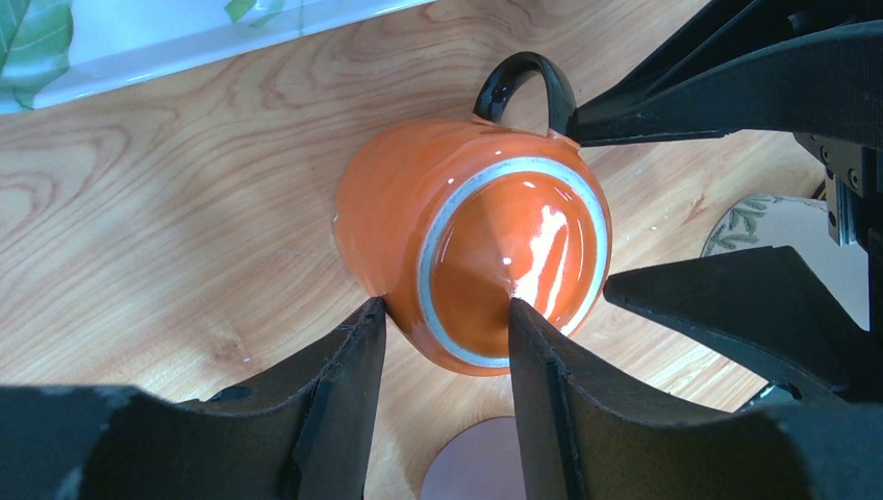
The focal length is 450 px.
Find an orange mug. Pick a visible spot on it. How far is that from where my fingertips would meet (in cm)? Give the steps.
Where the fingertips would meet: pixel (445, 307), depth ~ 14.9 cm
Orange mug: pixel (473, 216), depth ~ 13.0 cm
Ahead = object depth - fingertip depth = 13.0 - 14.9 = -1.9 cm
Right of the fingertips ~ 0.8 cm
Down from the fingertips ~ -2.8 cm
Straight-line distance = sqrt(ahead**2 + right**2 + down**2) = sqrt((-1.9)**2 + 0.8**2 + (-2.8)**2) = 3.5 cm
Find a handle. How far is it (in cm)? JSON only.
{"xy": [525, 63], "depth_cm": 19.4}
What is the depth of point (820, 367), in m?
0.138
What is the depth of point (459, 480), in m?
0.241
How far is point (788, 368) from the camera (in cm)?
14.5
